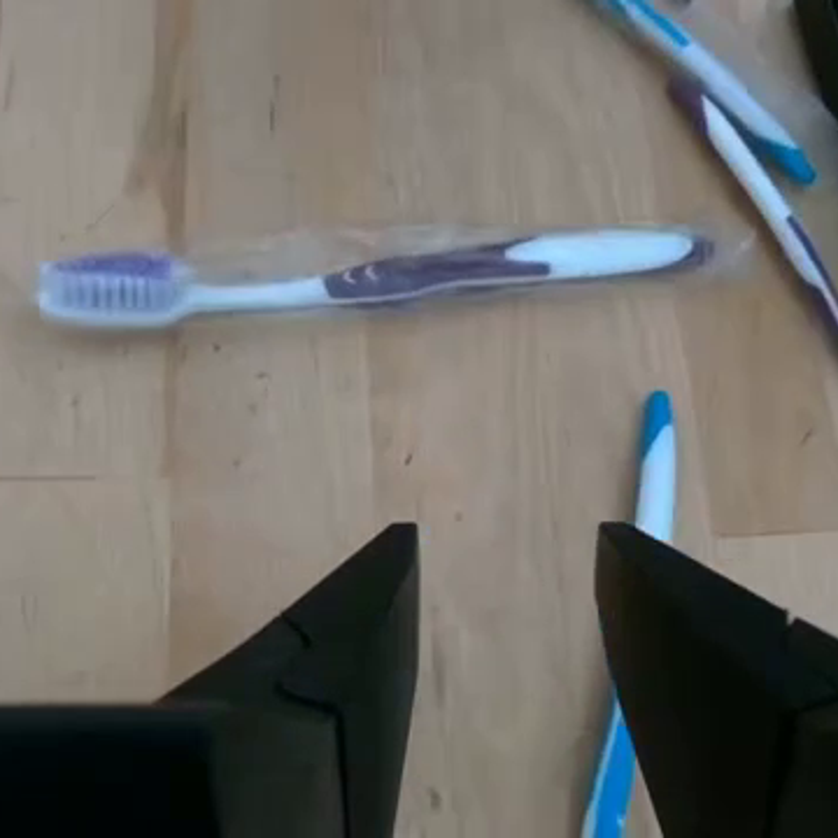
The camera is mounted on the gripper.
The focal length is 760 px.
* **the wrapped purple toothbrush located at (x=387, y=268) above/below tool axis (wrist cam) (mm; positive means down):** -24
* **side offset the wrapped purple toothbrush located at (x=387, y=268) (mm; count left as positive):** 23
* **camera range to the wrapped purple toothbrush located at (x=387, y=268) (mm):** 198
